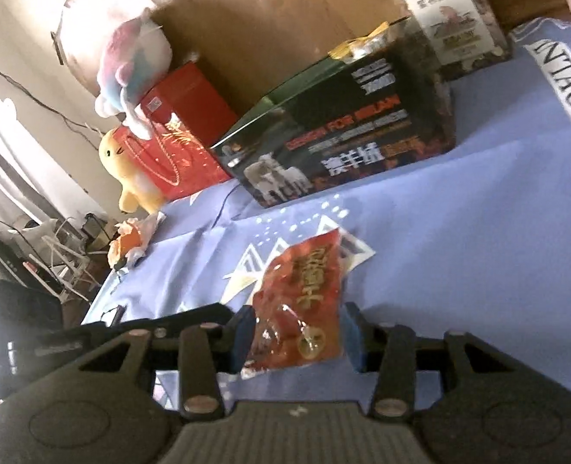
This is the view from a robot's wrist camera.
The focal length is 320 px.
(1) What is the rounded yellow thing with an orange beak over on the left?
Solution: It looks like a yellow duck toy.
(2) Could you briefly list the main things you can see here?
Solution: Boxes, a shiny red packet, plush toys, a tablecloth
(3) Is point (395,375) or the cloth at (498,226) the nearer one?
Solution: point (395,375)
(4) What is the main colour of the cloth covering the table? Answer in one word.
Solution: Blue
